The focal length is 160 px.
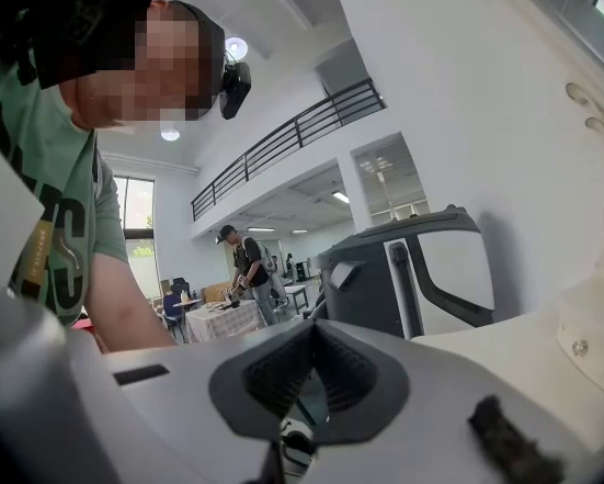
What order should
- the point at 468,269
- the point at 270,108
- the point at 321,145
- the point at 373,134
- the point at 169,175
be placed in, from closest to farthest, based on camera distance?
1. the point at 468,269
2. the point at 373,134
3. the point at 321,145
4. the point at 270,108
5. the point at 169,175

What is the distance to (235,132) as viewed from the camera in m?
3.884

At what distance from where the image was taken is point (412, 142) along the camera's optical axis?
5.451ft

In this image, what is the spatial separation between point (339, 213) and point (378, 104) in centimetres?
341.9

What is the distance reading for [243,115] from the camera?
372.1 centimetres

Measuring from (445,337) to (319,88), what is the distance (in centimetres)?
420.0

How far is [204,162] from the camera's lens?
4.628 m

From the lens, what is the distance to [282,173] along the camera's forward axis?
2980 mm

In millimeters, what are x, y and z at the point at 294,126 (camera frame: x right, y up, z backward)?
(-187, 2314, -2956)

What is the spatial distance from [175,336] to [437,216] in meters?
3.626

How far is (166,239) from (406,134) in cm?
588.1

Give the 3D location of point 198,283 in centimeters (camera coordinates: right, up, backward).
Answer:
(-313.3, -124.9, -457.6)

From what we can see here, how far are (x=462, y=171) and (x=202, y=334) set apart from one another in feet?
10.964

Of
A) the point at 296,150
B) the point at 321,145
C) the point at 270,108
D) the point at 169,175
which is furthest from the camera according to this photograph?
the point at 169,175

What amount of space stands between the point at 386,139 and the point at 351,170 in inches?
26.83

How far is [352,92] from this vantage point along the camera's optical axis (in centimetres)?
232.5

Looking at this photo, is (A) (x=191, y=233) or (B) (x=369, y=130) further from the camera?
(A) (x=191, y=233)

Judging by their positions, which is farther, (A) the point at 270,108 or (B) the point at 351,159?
(A) the point at 270,108

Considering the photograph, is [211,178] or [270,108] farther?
[211,178]

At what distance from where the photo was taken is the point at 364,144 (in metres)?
2.079

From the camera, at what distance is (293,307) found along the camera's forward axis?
3.223m

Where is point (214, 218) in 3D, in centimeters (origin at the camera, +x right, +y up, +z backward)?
(-237.2, 61.7, -422.7)

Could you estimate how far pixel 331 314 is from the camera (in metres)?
0.656
